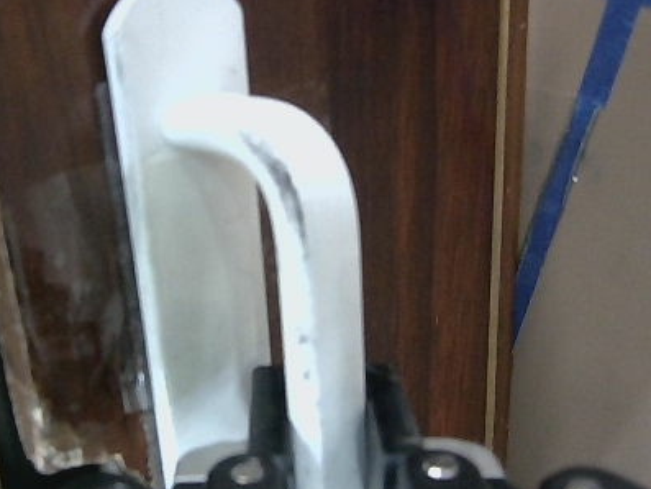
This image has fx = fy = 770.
From where the picture was taken, point [195, 465] is about 126 mm away.
From where the picture was taken, the drawer near [407, 73] is about 210 mm away.
In this image, the depth of point [61, 30] is roughly 119 mm.
The distance from the camera to point [558, 286] minus the distance to point [68, 153] comes out to 150 mm.
Of point [481, 17] and point [81, 378], the one farther from the camera is point [481, 17].
Point [330, 97] appears at a camera distance of 184 mm.
The distance from point [481, 17] to the drawer near [407, 73] is 39 mm.
The actual distance between point [195, 465] and point [61, 30] is close to 74 mm.
